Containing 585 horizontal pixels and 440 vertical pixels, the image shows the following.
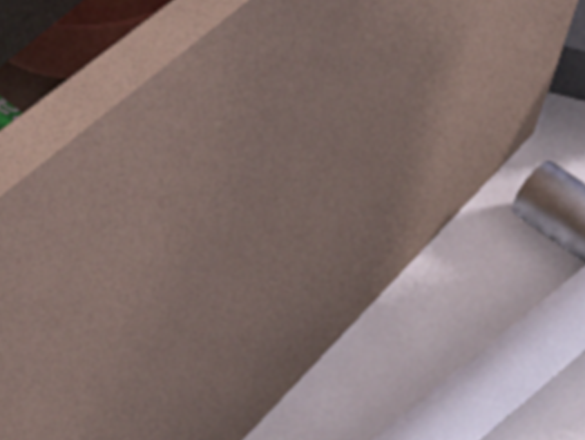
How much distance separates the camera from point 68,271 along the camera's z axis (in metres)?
0.35

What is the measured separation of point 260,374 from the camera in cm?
51.2

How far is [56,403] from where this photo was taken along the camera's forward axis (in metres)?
0.38

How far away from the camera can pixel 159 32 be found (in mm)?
346

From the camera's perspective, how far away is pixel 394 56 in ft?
1.53

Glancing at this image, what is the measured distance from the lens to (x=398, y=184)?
53.9cm

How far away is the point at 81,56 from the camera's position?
2.019ft

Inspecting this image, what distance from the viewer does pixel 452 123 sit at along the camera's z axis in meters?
0.56

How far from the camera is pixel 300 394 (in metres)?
0.55
